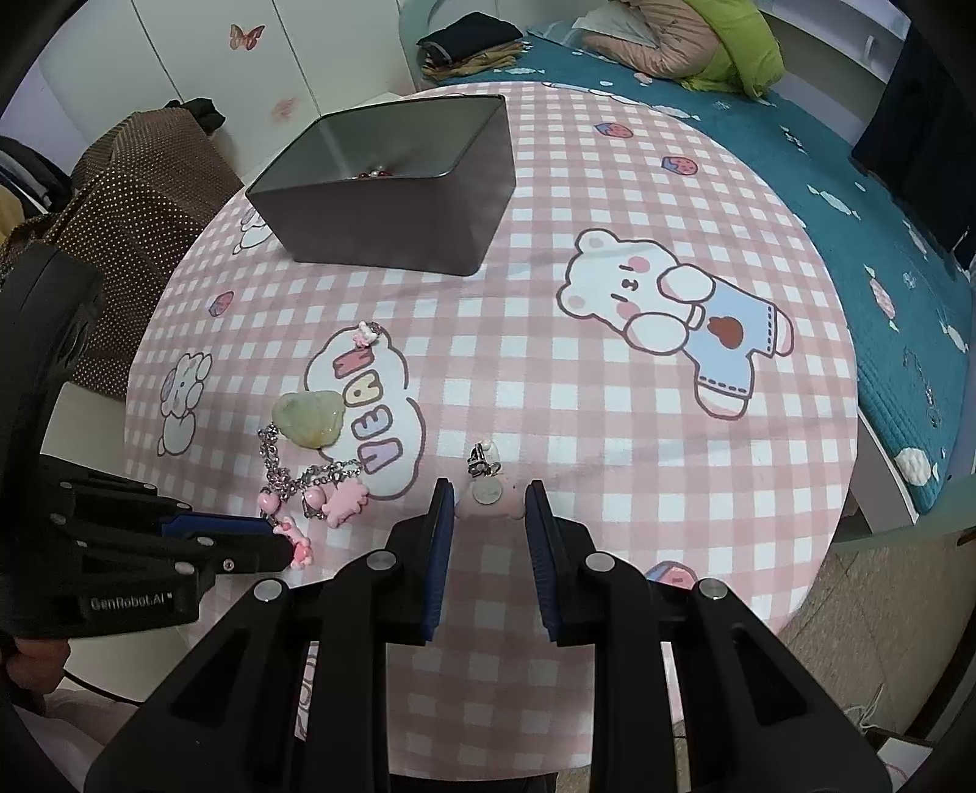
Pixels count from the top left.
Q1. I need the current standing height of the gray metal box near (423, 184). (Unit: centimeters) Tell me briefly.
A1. Its top is 6.7 cm up.

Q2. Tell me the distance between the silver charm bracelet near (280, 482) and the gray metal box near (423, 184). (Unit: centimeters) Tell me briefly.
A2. Approximately 15.8 cm.

